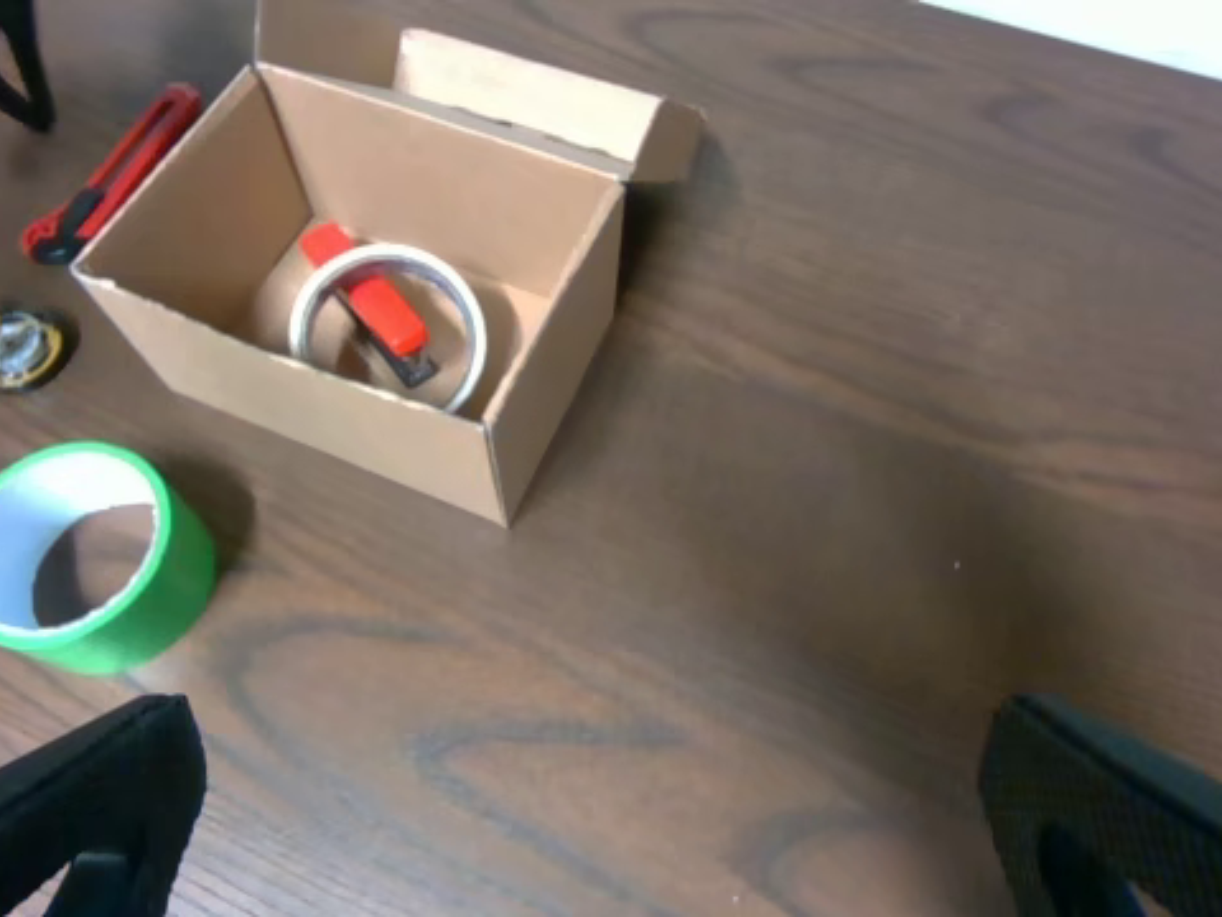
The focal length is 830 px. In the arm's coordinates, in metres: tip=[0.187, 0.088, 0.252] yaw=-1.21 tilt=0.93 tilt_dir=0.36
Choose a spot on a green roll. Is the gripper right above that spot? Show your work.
Green roll: at (80, 480)
Where the gripper would land: (584, 865)
Gap right in the picture ~ -0.228 m
Gap up in the picture ~ 0.150 m
Picture right, in the arm's axes = (cos(yaw), sin(yaw)) = (cos(-1.21), sin(-1.21)) = (0.353, -0.936)
Picture up, in the arm's axes = (-sin(yaw), cos(yaw)) = (0.936, 0.353)
Move = gap right * picture right + gap up * picture up = -0.228 * (0.353, -0.936) + 0.150 * (0.936, 0.353) = (0.060, 0.266) m
Goal = tip + move = (0.187, 0.088) + (0.060, 0.266) = (0.247, 0.354) m
Distance to move = sqrt(0.060**2 + 0.266**2) = 0.273 m
Lined up (within 0.02 m)? 0.273 >= 0.02, so no
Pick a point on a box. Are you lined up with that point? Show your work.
Box: at (408, 136)
Where the gripper would land: (584, 865)
Gap right in the picture ~ -0.086 m
Gap up in the picture ~ 0.304 m
Picture right, in the arm's axes = (cos(yaw), sin(yaw)) = (cos(-1.21), sin(-1.21)) = (0.353, -0.936)
Picture up, in the arm's axes = (-sin(yaw), cos(yaw)) = (0.936, 0.353)
Move = gap right * picture right + gap up * picture up = -0.086 * (0.353, -0.936) + 0.304 * (0.936, 0.353) = (0.254, 0.188) m
Goal = tip + move = (0.187, 0.088) + (0.254, 0.188) = (0.441, 0.276) m
Distance to move = sqrt(0.254**2 + 0.188**2) = 0.316 m
Lined up (within 0.02 m)? 0.316 >= 0.02, so no
